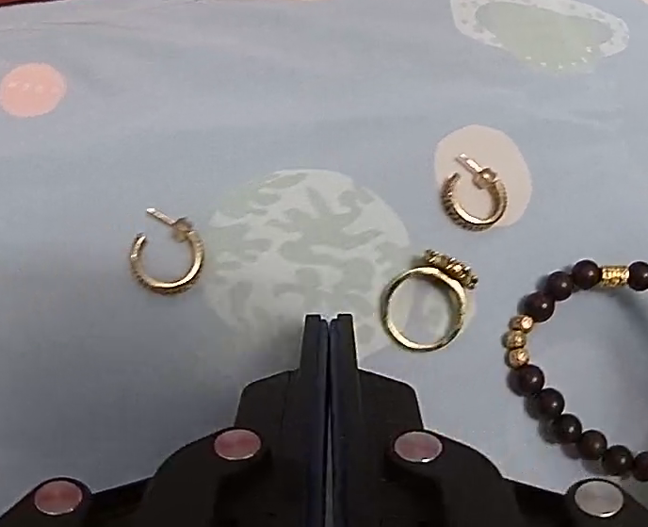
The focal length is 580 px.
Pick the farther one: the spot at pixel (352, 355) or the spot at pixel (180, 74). the spot at pixel (180, 74)
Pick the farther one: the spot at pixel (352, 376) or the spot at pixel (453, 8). the spot at pixel (453, 8)
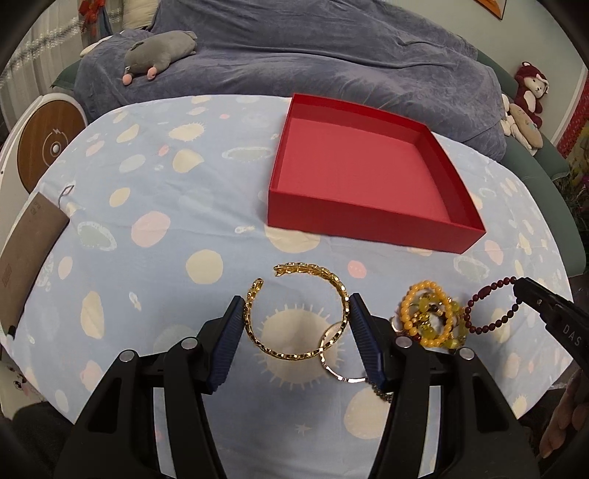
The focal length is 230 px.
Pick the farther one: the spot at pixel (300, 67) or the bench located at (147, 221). the spot at pixel (300, 67)
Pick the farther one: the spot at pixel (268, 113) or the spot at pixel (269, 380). the spot at pixel (268, 113)
